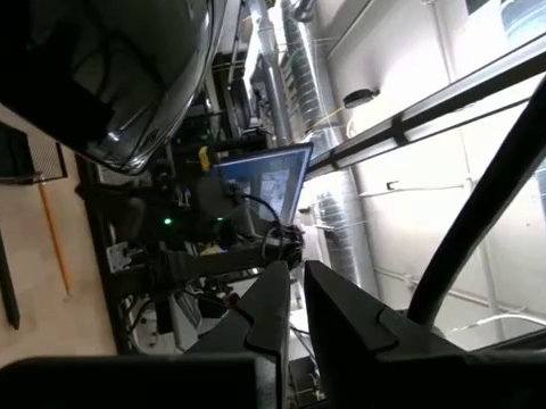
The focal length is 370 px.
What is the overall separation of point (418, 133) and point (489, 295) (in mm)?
1587

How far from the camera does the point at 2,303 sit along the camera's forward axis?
0.360 metres

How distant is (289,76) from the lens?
17.385 ft

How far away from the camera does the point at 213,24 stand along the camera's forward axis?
111 mm

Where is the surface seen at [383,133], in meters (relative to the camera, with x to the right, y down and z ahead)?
(0.751, -0.483, 2.539)

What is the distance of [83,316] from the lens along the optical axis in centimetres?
56.3

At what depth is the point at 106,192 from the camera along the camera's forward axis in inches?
19.87

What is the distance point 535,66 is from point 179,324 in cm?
161.9

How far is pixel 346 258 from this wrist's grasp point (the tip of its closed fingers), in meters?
4.699

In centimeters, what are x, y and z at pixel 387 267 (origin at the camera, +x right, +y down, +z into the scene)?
(135.6, 75.4, 443.1)

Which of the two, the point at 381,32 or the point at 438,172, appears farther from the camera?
the point at 381,32

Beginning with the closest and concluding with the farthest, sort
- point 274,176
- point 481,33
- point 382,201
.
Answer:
point 274,176 < point 481,33 < point 382,201

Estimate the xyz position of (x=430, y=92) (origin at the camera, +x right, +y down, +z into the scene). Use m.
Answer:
(1.350, -0.962, 3.216)

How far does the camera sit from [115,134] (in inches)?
3.98

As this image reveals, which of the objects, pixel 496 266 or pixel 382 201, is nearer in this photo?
pixel 496 266

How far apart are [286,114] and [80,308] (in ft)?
16.309

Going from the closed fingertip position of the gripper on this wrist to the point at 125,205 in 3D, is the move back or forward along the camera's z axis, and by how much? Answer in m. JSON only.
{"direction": "forward", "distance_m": 0.357}

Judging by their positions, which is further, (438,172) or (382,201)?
(382,201)

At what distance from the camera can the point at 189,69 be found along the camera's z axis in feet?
0.361

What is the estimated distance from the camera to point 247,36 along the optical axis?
5443mm

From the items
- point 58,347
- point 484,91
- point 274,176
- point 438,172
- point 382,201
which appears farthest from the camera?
point 382,201

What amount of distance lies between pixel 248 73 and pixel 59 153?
5.353m

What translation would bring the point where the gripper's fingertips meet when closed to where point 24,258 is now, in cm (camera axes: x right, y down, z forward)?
(-30.1, 4.4, 31.3)

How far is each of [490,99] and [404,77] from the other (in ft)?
6.491

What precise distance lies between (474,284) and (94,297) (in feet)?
10.706

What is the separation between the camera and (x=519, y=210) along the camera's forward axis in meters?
2.618

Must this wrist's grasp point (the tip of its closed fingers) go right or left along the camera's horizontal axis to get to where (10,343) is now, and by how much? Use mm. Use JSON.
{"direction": "left", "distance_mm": 272}
